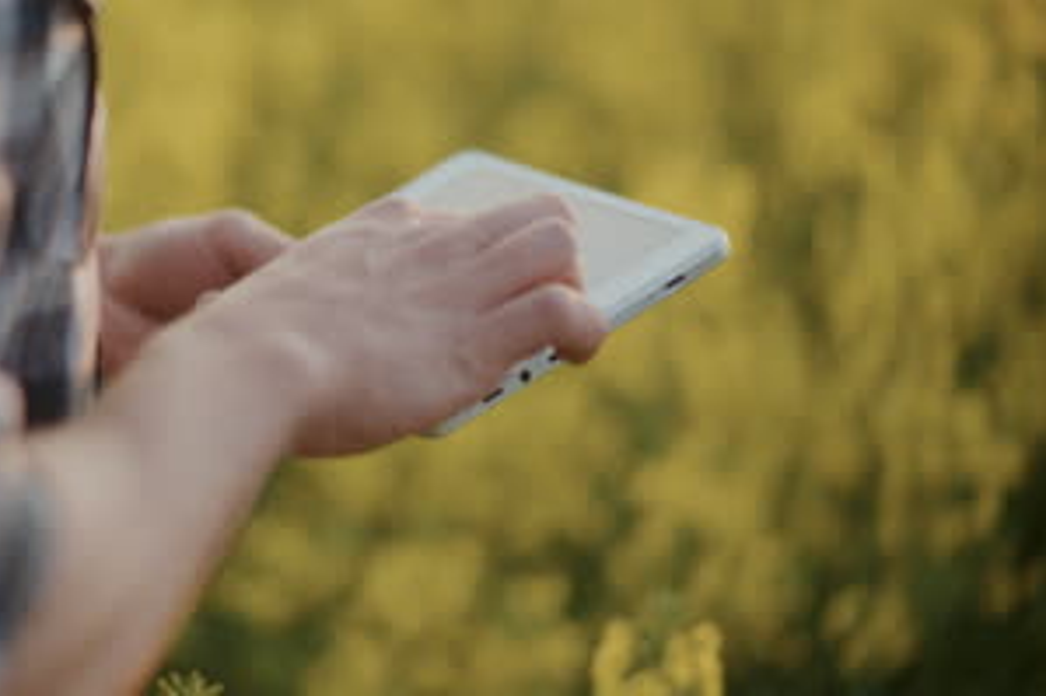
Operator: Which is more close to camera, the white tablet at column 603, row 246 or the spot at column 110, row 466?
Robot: The spot at column 110, row 466.
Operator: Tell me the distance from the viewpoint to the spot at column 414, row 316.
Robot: 1111 millimeters.
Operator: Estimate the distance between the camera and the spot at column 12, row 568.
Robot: 941 millimeters.
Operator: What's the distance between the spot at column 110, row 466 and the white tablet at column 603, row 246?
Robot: 400 millimeters.
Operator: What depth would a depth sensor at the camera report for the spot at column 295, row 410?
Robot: 1051 millimeters.
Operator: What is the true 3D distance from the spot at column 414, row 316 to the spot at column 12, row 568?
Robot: 224 millimeters.
